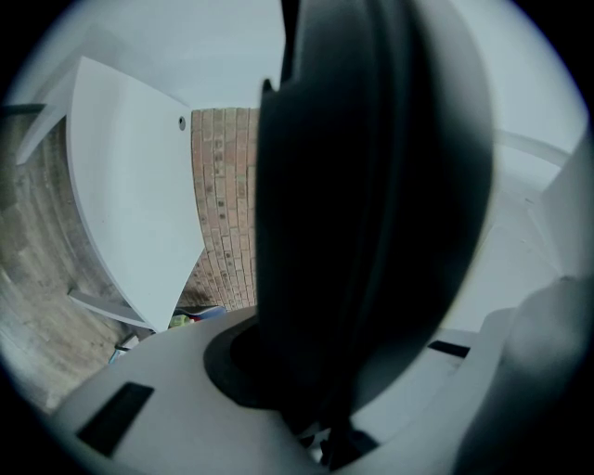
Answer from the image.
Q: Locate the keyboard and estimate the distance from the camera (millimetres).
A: I don't see any keyboard in this image.
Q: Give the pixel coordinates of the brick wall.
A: 223,204
